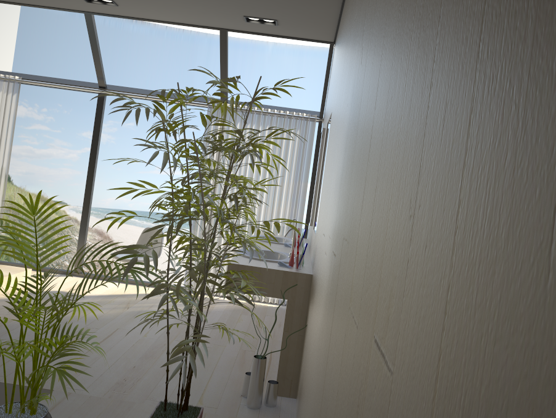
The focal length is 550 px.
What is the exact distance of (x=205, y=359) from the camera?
396cm

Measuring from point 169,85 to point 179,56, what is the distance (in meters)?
0.91

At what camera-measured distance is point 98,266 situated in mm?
15958

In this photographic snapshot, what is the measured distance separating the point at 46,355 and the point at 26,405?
0.22m

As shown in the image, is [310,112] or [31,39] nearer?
[310,112]

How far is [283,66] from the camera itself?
16118mm

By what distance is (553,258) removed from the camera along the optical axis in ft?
0.95

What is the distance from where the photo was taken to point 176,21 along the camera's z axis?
529 cm

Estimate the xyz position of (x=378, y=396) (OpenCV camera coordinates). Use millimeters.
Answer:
(134, 248, 737)

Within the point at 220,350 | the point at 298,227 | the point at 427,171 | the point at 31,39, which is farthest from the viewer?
the point at 31,39

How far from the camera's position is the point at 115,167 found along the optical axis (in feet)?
52.0

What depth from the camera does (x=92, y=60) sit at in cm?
1533

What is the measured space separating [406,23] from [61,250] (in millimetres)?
15982

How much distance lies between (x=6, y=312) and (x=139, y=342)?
1.18 meters

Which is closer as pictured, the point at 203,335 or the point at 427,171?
the point at 427,171

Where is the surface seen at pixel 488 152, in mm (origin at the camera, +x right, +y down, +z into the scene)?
(161, -43, 414)

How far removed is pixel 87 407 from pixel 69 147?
13560mm

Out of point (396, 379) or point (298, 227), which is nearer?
point (396, 379)

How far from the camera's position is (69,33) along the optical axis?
49.1 ft

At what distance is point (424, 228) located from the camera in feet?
1.94

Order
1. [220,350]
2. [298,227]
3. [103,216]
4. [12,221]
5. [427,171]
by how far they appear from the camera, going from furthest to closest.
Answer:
[103,216], [298,227], [220,350], [12,221], [427,171]

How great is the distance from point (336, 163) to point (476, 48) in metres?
1.94

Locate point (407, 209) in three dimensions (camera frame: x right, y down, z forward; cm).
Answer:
(17, 0, 70)
